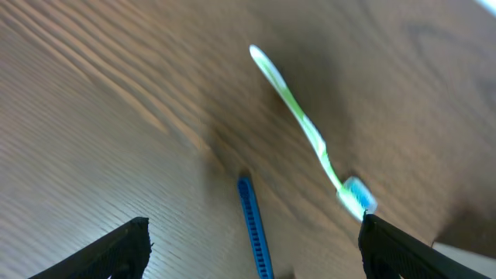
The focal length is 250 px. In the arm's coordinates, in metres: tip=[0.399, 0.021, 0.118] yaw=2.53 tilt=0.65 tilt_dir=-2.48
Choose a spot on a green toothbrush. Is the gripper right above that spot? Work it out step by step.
Green toothbrush: pixel (355, 197)
Going straight down, the gripper lands at: (216, 201)
Error right in the picture ≈ 0.131 m
Error up in the picture ≈ 0.003 m
Picture right, in the arm's axes = (cos(yaw), sin(yaw)) = (cos(2.53), sin(2.53)) = (-0.819, 0.574)
Picture up, in the arm's axes = (-sin(yaw), cos(yaw)) = (-0.574, -0.819)
Move = error right × picture right + error up × picture up = 0.131 × (-0.819, 0.574) + 0.003 × (-0.574, -0.819) = (-0.109, 0.073) m
Target = tip + move = (0.399, 0.021) + (-0.109, 0.073) = (0.290, 0.094) m
Distance to move = √((-0.109)² + 0.073²) = 0.131 m
Lined up (within 0.02 m)? 0.131 ≥ 0.02, so no
